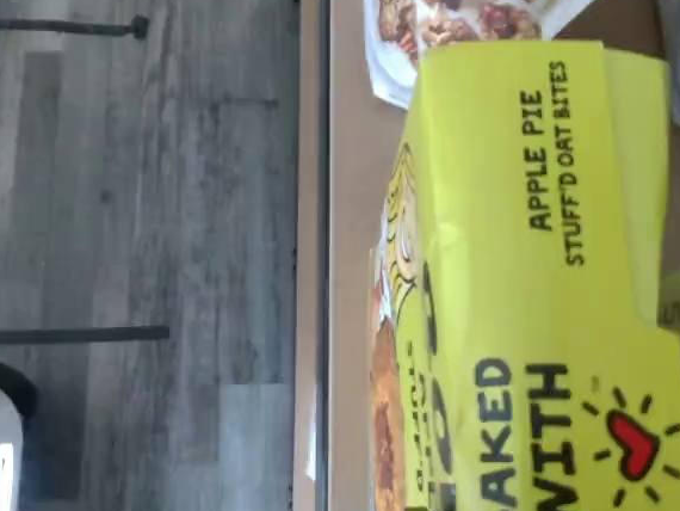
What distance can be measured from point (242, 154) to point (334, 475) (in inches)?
33.69

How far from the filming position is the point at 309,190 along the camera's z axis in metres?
0.993

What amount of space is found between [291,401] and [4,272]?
43.1 cm

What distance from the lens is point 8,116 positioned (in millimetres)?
1060

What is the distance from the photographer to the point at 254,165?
1073 mm

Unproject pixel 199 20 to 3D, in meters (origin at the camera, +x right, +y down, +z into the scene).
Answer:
(-0.217, -0.363, 1.128)

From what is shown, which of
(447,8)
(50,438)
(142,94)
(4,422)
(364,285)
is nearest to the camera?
(447,8)

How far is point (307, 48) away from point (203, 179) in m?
0.244

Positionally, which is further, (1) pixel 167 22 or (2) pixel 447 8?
(1) pixel 167 22

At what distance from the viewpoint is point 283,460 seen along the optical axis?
96.5cm

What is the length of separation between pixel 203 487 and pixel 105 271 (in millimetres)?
324

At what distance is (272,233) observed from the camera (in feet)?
3.438

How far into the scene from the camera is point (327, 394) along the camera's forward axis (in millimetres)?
279

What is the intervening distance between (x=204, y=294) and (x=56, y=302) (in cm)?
19.8

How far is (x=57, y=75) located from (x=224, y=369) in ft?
1.654

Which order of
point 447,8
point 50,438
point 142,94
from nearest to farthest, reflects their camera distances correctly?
point 447,8 < point 50,438 < point 142,94

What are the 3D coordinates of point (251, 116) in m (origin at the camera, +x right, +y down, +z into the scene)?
(-0.134, -0.210, 1.094)

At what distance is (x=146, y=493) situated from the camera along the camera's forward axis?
938 mm

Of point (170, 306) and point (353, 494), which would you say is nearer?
point (353, 494)

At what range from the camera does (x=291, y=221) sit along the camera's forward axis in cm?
105.6

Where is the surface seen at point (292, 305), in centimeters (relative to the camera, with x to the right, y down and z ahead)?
(-6.7, 7.1, 102.2)

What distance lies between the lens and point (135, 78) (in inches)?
42.98

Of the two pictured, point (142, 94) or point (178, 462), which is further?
point (142, 94)
